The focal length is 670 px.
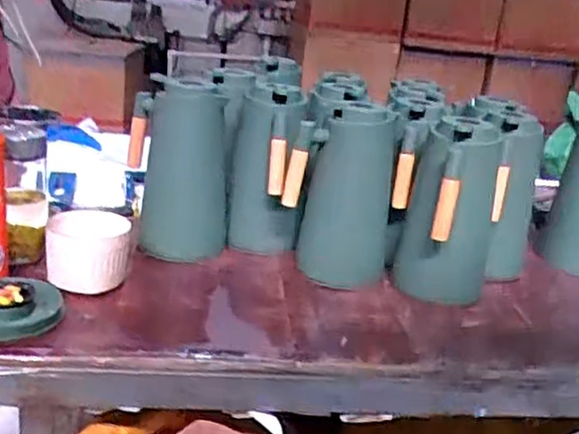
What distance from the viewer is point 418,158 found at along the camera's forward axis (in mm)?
997

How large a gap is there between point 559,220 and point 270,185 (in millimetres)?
681

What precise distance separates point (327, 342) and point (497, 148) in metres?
0.42

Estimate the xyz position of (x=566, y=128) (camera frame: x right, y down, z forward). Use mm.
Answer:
(592, -189, 1454)

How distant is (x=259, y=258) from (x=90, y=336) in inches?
11.92

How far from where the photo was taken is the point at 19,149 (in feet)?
2.91

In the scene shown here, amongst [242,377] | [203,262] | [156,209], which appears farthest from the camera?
[156,209]

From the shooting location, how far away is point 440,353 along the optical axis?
0.82 metres

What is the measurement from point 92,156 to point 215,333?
814 millimetres

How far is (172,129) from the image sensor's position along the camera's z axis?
3.429ft

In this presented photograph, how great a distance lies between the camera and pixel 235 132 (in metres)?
1.04

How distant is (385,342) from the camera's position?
0.85 metres

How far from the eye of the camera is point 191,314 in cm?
88.0

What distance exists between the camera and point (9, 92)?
1693 mm

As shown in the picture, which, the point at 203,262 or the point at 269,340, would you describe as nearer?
the point at 269,340

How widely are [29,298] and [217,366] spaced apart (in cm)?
24.2

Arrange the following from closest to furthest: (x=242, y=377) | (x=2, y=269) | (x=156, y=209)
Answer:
(x=242, y=377)
(x=2, y=269)
(x=156, y=209)

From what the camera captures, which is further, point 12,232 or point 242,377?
point 12,232

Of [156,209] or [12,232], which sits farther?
[156,209]

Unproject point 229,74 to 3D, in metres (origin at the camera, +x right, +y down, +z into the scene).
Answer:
(-0.102, -0.241, 1.138)

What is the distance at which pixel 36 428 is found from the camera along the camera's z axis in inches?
29.42

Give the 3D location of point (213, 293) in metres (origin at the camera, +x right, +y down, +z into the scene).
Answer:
(-0.106, 0.105, 0.931)

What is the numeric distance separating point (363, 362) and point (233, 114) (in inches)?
16.93
